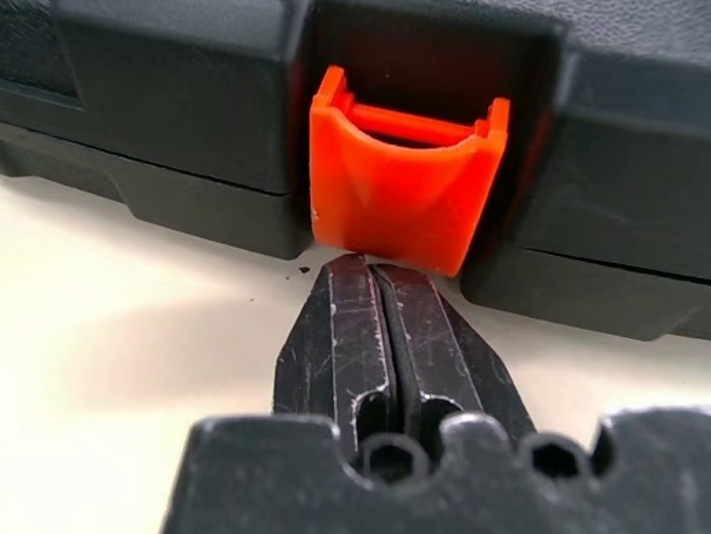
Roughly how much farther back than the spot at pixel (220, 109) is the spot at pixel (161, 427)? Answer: 2.5 cm
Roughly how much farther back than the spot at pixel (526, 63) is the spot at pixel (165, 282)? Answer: 4.4 cm
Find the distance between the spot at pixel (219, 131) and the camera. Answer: 7.5 cm
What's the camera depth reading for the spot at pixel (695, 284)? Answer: 8.1 cm
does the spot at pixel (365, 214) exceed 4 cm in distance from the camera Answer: Yes
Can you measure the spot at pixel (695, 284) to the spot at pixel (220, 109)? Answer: 7.2 cm
